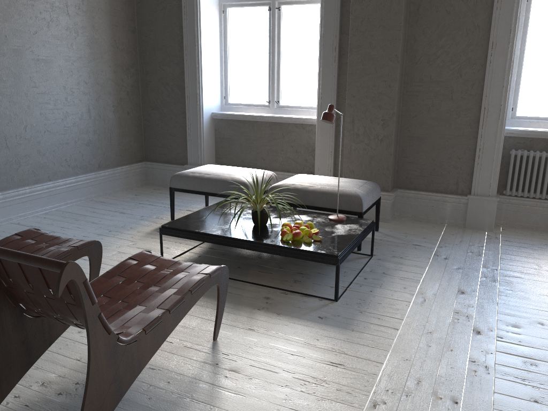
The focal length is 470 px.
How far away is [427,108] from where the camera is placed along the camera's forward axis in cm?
431

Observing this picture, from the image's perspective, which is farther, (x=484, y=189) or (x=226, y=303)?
(x=484, y=189)

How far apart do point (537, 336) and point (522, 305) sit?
37cm

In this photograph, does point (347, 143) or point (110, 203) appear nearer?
point (347, 143)

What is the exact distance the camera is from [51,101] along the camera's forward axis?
4.48m

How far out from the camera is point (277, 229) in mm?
3236

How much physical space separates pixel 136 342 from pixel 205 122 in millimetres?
3800

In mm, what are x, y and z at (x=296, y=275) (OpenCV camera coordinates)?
(12, 478, 3217)

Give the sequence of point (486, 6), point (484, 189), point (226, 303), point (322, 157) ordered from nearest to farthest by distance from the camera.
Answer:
1. point (226, 303)
2. point (486, 6)
3. point (484, 189)
4. point (322, 157)

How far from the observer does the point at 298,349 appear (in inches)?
92.2

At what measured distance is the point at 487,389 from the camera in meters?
2.06

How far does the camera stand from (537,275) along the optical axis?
10.8 feet

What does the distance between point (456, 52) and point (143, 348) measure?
3.54 m

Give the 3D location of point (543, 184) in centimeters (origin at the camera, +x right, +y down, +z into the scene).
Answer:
(221, -19, 420)

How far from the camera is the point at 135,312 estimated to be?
2014 mm

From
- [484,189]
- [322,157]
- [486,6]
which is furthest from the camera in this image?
[322,157]

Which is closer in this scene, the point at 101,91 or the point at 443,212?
the point at 443,212

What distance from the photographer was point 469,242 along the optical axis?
3.98 meters

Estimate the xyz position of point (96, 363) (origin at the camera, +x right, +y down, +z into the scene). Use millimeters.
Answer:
(-691, 551, 1656)

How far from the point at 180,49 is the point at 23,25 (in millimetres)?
1553

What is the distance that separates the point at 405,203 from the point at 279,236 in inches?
74.3

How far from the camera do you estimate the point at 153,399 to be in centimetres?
195

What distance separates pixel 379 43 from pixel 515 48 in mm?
1114
